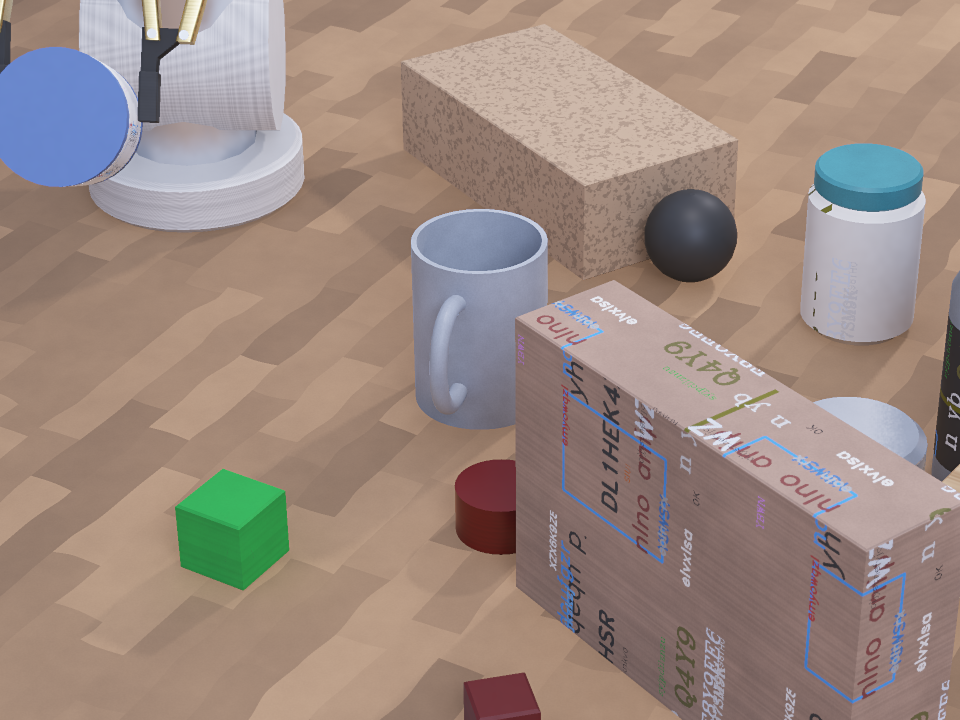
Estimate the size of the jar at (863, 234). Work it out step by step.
Physical size ≈ 11.6 cm
Endpoints: (854, 344), (871, 144)
Apparent size = √((871 - 854)² + (344 - 144)²) = 201 px
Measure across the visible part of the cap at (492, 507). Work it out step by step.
Physical size ≈ 3.2 cm
Endpoints: (455, 507), (515, 507)
Apparent size = 515 - 455 = 60 px
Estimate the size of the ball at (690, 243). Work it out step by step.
Physical size ≈ 5.5 cm
Endpoints: (690, 189), (690, 281)
Apparent size = 281 - 189 = 92 px
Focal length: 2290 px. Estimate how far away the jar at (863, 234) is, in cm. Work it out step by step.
Depth = focal length × physical size / apparent size = 2290 × 11.6 / 201 = 132.2 cm
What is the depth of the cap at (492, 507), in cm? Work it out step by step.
Depth = focal length × physical size / apparent size = 2290 × 3.2 / 60 = 122.1 cm
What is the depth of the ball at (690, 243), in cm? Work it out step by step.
Depth = focal length × physical size / apparent size = 2290 × 5.5 / 92 = 136.9 cm
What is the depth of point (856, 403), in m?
1.06
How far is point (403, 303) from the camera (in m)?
1.39
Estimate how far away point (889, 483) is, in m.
0.94
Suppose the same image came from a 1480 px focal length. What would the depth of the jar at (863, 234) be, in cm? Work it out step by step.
Depth = focal length × physical size / apparent size = 1480 × 11.6 / 201 = 85.4 cm
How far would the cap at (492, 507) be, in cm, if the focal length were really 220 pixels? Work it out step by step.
Depth = focal length × physical size / apparent size = 220 × 3.2 / 60 = 11.7 cm
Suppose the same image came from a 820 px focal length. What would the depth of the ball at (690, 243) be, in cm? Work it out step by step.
Depth = focal length × physical size / apparent size = 820 × 5.5 / 92 = 49.0 cm
